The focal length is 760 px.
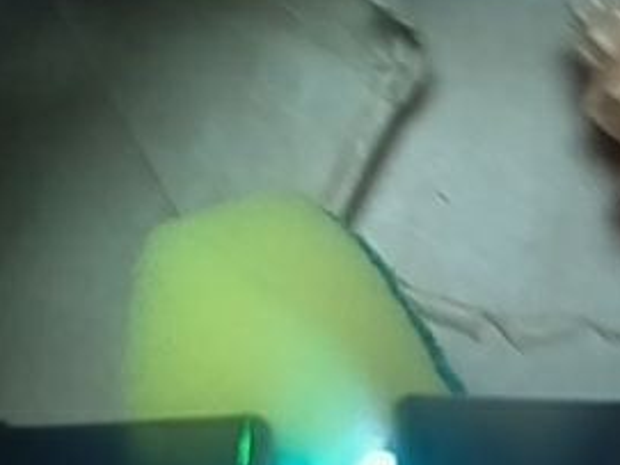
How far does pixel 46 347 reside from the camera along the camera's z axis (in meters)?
0.138

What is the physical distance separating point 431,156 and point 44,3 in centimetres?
8.3

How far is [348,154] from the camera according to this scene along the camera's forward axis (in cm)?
13.7

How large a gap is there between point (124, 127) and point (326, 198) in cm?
4.1

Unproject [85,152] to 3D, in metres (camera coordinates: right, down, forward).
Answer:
(-0.043, -0.015, 0.143)

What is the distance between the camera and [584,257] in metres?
0.129

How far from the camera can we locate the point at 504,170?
0.133 m

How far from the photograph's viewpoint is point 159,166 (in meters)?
0.141

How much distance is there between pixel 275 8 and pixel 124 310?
0.064 m

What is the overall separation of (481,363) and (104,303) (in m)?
0.068

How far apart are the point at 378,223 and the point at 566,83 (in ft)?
0.138

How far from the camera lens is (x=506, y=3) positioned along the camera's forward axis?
0.452 feet

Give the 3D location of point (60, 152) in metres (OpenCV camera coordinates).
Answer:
(-0.048, -0.015, 0.143)

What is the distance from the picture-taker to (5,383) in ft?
0.451

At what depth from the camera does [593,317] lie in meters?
0.127

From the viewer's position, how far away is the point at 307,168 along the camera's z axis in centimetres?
13.8

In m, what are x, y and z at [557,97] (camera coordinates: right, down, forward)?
(0.044, -0.024, 0.134)

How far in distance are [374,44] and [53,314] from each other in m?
0.078
